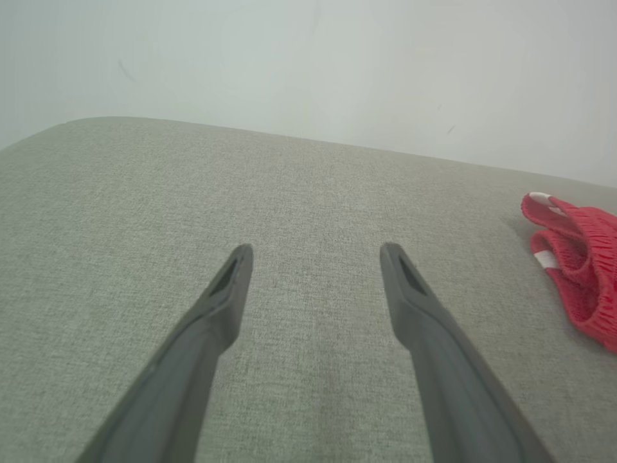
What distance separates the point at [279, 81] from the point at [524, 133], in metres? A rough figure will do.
0.46 m.
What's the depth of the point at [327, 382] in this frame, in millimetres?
159 mm.
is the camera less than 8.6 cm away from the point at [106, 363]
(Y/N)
N.
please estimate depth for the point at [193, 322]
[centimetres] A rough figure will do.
8 cm.
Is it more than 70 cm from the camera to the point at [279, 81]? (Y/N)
N.
